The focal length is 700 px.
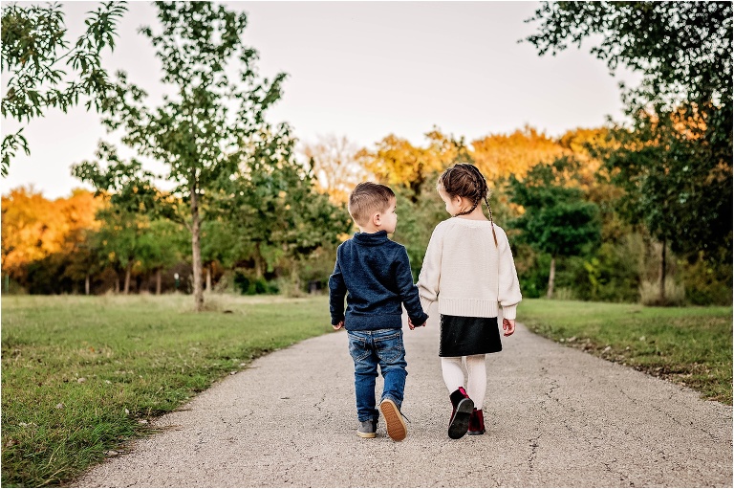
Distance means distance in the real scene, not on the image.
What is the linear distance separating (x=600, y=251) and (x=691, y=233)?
22.1 m

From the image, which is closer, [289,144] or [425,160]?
[289,144]

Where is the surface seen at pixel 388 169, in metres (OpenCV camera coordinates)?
(1.41, -4.90, 46.19)

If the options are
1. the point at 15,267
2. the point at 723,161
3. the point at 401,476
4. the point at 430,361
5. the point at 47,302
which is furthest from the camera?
the point at 15,267

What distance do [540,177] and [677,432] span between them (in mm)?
30688

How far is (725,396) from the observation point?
19.8 ft

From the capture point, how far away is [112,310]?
1958 cm

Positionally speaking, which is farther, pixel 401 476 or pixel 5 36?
pixel 5 36

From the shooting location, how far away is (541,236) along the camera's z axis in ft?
109

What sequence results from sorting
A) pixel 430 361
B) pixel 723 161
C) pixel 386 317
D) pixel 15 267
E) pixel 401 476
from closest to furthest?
pixel 401 476, pixel 386 317, pixel 430 361, pixel 723 161, pixel 15 267

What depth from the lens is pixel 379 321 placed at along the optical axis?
4.76m

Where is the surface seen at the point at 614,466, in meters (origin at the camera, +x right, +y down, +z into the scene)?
(1.36, 1.22, 3.88)

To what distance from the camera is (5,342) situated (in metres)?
10.7

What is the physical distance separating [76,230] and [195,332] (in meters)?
32.1

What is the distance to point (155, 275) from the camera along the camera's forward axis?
1939 inches

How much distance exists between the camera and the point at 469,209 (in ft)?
16.0

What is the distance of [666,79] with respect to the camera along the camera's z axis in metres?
12.6

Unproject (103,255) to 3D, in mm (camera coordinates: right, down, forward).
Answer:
(-15830, 632, 42250)

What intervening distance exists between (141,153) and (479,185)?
47.9ft

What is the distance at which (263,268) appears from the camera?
4272cm

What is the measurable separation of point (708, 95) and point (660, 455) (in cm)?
947

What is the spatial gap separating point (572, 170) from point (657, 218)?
2196 centimetres

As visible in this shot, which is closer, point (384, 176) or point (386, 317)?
point (386, 317)
